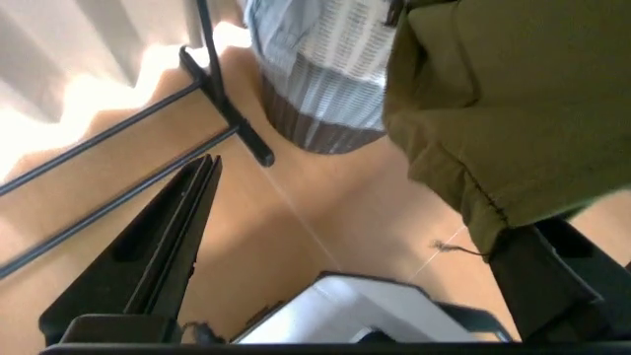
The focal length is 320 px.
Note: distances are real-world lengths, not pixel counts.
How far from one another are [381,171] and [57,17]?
728 millimetres

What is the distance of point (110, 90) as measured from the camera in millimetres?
766

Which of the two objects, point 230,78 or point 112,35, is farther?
point 230,78

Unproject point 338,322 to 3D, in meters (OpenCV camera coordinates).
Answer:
(0.039, 0.209, 0.460)

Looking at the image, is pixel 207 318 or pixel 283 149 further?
pixel 283 149

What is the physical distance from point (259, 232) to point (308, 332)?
0.32 meters

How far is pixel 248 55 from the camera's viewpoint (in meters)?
0.88

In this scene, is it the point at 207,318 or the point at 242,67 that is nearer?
the point at 207,318

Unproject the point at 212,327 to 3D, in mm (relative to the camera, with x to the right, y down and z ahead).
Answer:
(-202, 309, 657)

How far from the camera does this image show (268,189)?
0.77 m

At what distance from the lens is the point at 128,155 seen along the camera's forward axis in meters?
0.75

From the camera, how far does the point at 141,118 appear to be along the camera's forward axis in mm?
786

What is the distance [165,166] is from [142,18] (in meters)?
0.33

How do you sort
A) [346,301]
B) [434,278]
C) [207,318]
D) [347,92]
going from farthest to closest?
[434,278]
[207,318]
[347,92]
[346,301]

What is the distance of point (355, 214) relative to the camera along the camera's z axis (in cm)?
78.0

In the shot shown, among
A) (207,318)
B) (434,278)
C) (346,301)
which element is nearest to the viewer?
(346,301)

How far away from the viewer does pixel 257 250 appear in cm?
72.2

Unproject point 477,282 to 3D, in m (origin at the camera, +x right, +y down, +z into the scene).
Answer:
(0.399, 0.255, 0.772)

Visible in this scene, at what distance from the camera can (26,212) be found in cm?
68.3

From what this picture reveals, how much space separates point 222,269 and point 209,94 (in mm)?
432

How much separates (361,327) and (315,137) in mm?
416

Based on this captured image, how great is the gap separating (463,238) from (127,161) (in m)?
0.83

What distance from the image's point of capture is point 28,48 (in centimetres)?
60.5
